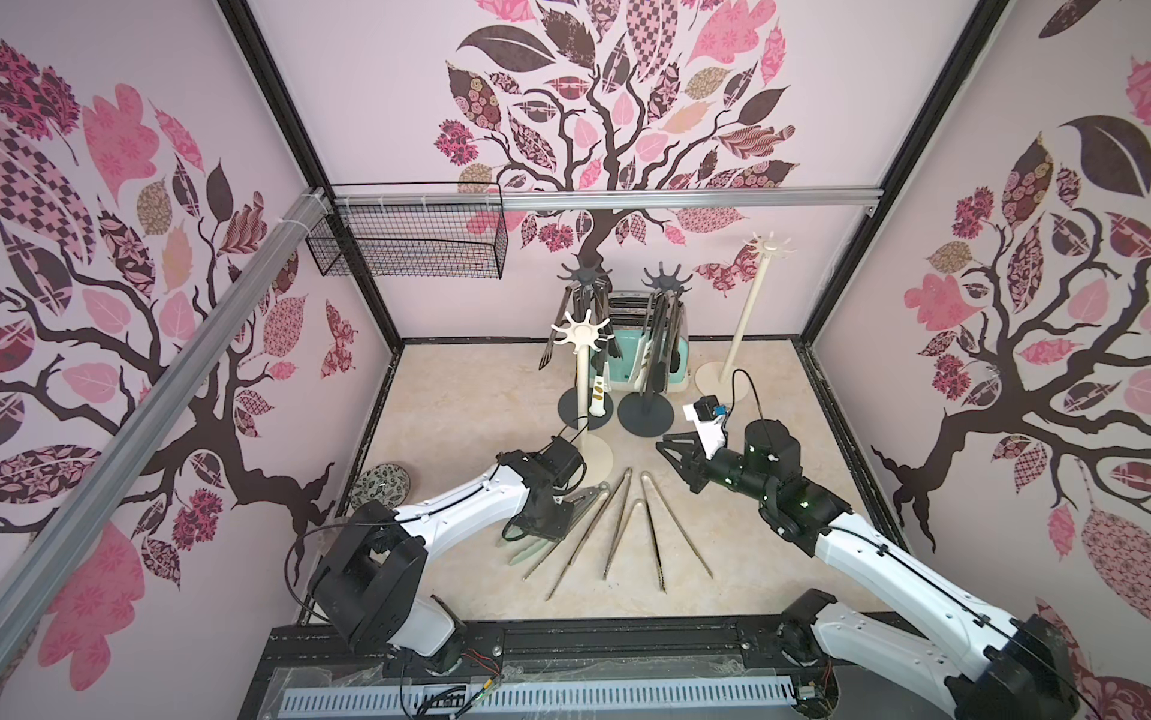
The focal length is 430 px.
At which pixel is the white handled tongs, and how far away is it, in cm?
(603, 383), 73.6 cm
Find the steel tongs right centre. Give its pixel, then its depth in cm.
(644, 477), 96.6 cm
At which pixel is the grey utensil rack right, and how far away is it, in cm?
(650, 413), 107.1 cm
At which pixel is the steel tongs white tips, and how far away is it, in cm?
(640, 370), 86.1 cm
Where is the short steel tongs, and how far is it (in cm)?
(639, 502), 92.5 cm
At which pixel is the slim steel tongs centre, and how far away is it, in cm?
(619, 515), 89.5 cm
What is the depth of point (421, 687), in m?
0.723
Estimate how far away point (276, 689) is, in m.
0.717
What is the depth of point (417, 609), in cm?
53.3
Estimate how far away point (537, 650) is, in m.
0.766
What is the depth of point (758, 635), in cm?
76.5
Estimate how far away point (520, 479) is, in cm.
59.7
